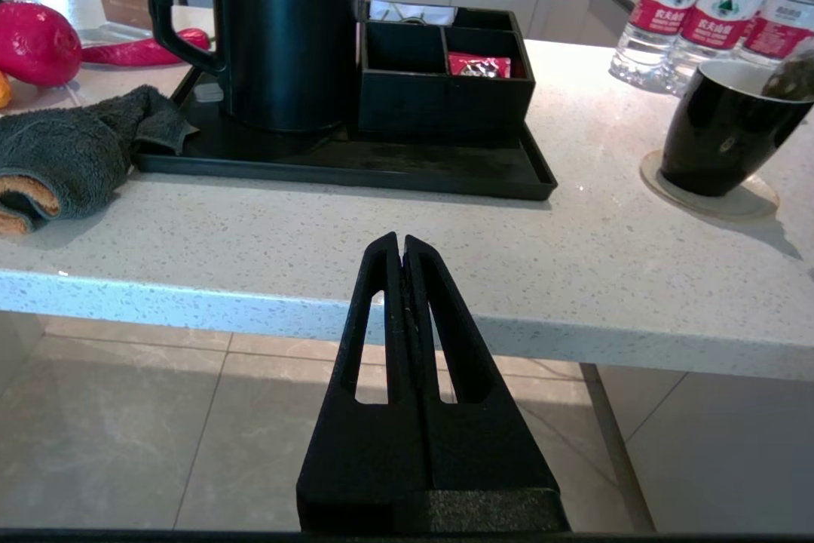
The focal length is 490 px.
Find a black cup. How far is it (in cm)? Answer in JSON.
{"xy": [735, 125], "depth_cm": 39.7}
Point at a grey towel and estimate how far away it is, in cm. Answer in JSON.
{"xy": [58, 145], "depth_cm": 32.0}
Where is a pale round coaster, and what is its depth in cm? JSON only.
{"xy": [751, 202], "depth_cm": 44.7}
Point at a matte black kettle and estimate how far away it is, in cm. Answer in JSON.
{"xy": [279, 62], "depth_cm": 42.5}
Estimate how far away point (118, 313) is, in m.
0.322
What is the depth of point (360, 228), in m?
0.378
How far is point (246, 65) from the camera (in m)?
0.431
